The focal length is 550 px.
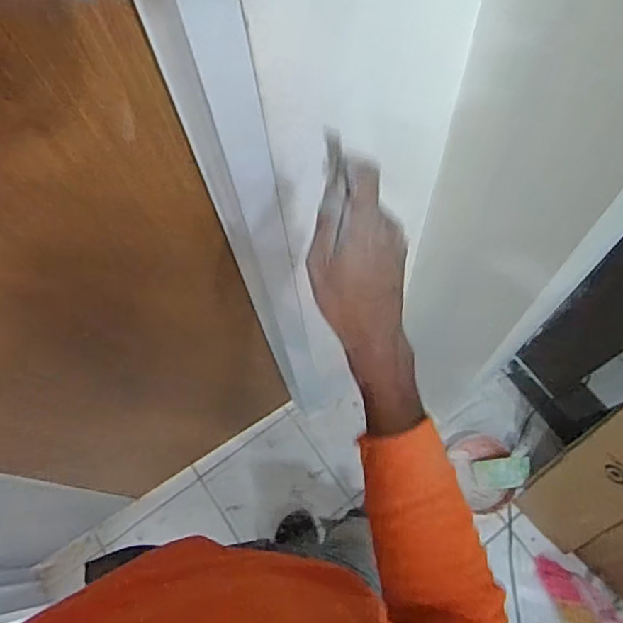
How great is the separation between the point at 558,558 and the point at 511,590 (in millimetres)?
141

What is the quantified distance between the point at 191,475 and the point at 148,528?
0.518 feet

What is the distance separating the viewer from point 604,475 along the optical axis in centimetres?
118.1

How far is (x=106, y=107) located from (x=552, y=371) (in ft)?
3.857

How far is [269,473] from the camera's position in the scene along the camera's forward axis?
1457mm

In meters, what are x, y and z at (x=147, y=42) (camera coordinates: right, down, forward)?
(-0.128, -0.211, 0.433)

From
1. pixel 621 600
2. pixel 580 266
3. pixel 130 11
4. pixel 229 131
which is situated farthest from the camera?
pixel 621 600

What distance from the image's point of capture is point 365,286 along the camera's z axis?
0.404m

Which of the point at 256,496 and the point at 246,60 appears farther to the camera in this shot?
the point at 256,496

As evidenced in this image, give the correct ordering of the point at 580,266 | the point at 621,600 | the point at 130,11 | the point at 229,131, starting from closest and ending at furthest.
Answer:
the point at 130,11 → the point at 229,131 → the point at 580,266 → the point at 621,600

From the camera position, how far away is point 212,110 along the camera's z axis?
17.38 inches

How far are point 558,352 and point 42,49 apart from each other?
1.212 m

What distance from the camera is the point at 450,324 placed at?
3.385 ft

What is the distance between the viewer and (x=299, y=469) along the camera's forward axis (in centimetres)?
145.0

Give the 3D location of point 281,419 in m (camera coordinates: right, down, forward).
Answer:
(-0.077, 0.287, 1.477)

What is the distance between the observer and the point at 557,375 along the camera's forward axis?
1.296m

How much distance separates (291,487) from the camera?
4.736 ft

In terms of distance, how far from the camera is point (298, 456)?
1.455m

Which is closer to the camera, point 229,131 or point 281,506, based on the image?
point 229,131

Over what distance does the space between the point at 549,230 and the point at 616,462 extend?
69.7cm

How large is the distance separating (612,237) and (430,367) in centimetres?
46.5

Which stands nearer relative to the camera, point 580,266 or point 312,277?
point 312,277

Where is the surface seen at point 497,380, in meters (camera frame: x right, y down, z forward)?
(0.506, 0.188, 1.462)
